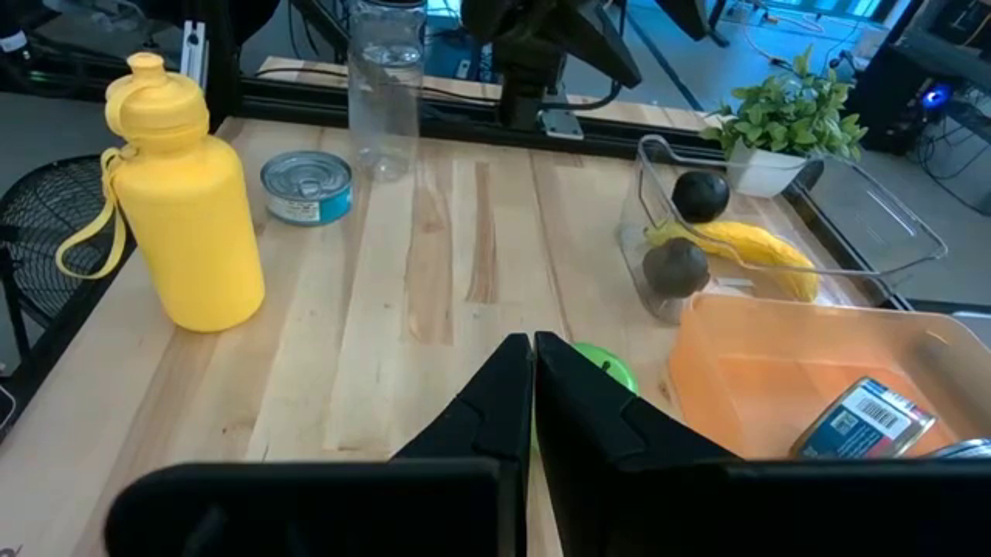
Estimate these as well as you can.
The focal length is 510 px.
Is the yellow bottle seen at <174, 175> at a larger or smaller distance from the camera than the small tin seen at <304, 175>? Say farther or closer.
closer

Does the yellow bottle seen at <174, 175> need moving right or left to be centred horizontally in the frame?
right

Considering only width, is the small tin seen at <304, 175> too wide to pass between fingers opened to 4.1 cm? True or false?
true

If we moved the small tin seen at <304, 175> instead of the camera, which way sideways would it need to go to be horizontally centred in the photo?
right

